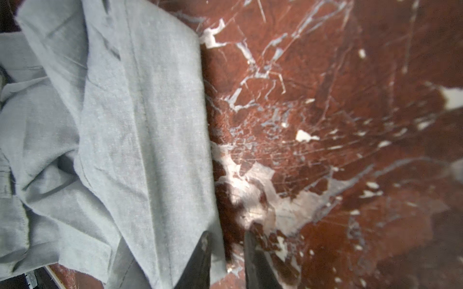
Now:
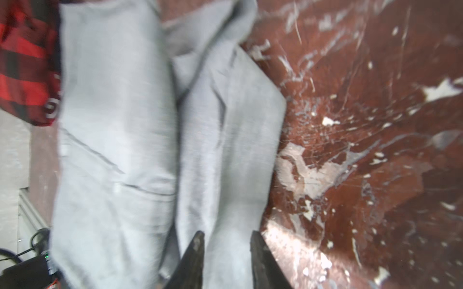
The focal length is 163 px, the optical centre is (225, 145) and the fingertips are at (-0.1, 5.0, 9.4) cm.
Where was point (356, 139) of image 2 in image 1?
[340, 162]
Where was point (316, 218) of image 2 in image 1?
[291, 259]
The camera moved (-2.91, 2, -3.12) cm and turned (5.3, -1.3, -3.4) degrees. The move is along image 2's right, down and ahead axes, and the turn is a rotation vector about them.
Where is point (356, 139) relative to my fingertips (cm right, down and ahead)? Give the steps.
Same point in image 1: (340, 162)
Lens distortion: small
Corrected for the turn = (340, 162) rotated by (-5.3, 1.3, 3.4) degrees = (346, 185)
Parallax in y = 185 − 139 = 46 px
Pixels from centre = 185 − 145 = 40 px
Depth = (focal length × move down − pixels from centre × move ahead) ÷ parallax = (163 × 2 − 40 × (-3.12)) ÷ 46 = (326 − (-124.8)) ÷ 46 = 450.8 ÷ 46 = 9.8 cm
Right of the camera = (x − centre x) × depth ÷ focal length = (356 − 225) × 9.8 ÷ 163 = 7.9 cm
Down from the camera = (y − centre y) × depth ÷ focal length = (139 − 145) × 9.8 ÷ 163 = -0.4 cm
From the fingertips = (right, down, depth) − fingertips = (7.9, -0.4, 9.8) − (-0.1, 5.0, 9.4) = (8.0, -5.4, 0.4) cm
Would closing now pinch that exact spot? no
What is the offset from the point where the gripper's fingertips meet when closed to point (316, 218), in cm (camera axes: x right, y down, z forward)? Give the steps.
Same point in image 1: (291, 259)
Lens distortion: small
Corrected for the turn = (291, 259) rotated by (-5.3, 1.3, 3.4) degrees = (293, 289)
Parallax in y = 289 − 218 = 71 px
Pixels from centre = 289 − 145 = 144 px
Depth = (focal length × move down − pixels from centre × move ahead) ÷ parallax = (163 × 2 − 144 × (-3.12)) ÷ 71 = (326 − (-449.28)) ÷ 71 = 775.28 ÷ 71 = 10.9 cm
Right of the camera ≈ 6.1 cm
Down from the camera ≈ 4.5 cm
From the fingertips = (right, down, depth) − fingertips = (6.1, 4.5, 10.9) − (-0.1, 5.0, 9.4) = (6.2, -0.5, 1.5) cm
Would closing now pinch that exact spot? no
